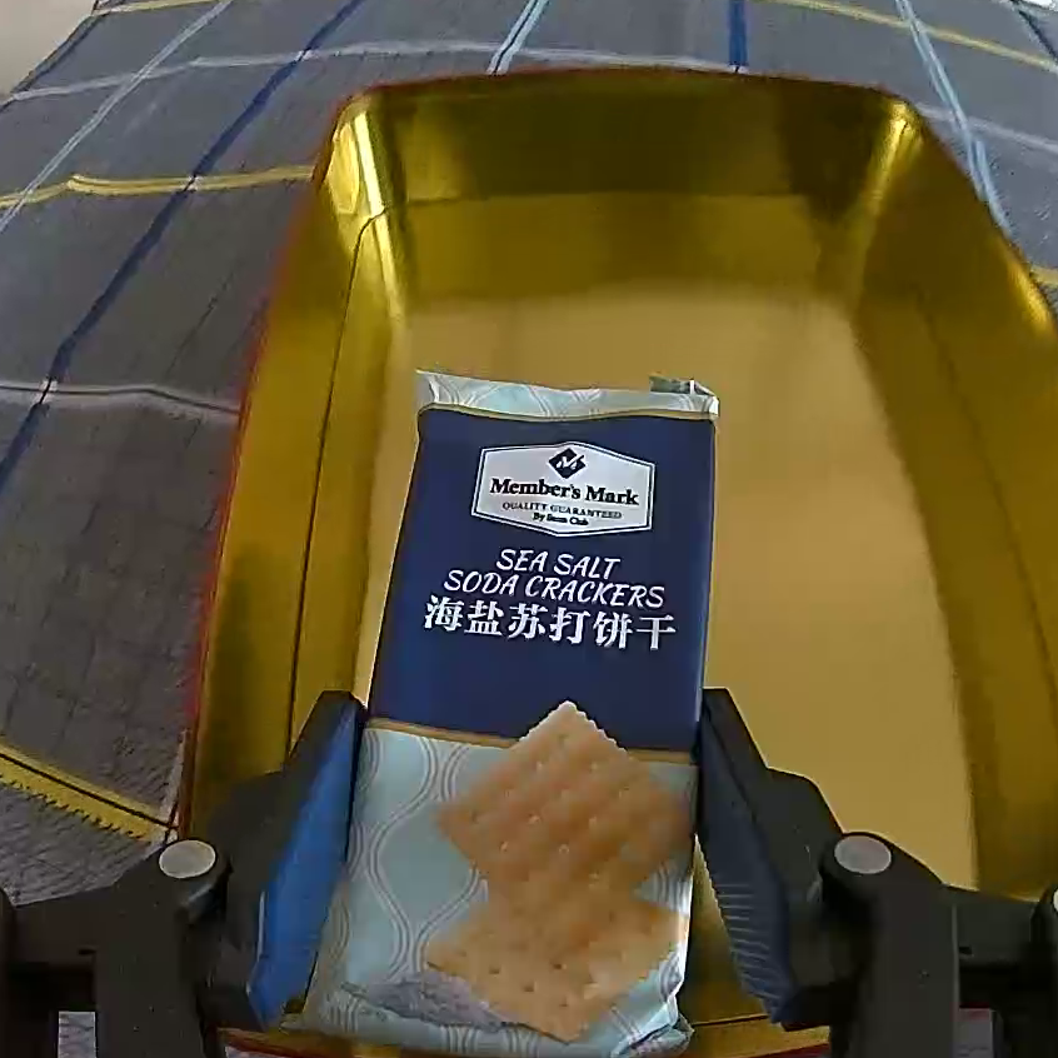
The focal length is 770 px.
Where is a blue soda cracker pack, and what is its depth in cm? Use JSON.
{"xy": [512, 899], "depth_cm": 9.7}
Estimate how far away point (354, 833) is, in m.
0.102
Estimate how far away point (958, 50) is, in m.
0.316
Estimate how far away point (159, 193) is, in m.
0.266
